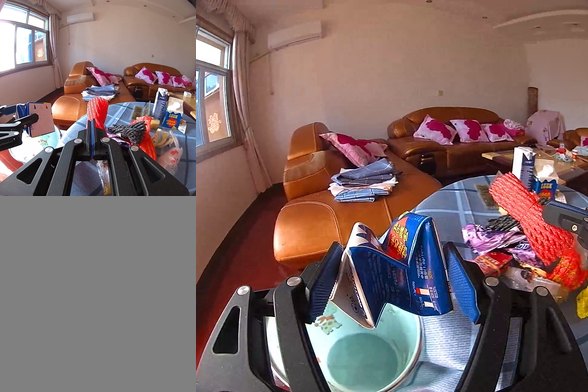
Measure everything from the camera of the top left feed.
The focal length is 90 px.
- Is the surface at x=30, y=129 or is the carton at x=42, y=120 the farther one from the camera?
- the carton at x=42, y=120
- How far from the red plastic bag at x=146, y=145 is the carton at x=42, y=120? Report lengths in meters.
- 0.21 meters
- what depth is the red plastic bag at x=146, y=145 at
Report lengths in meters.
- 0.15 meters
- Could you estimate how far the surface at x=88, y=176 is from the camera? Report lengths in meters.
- 0.14 meters
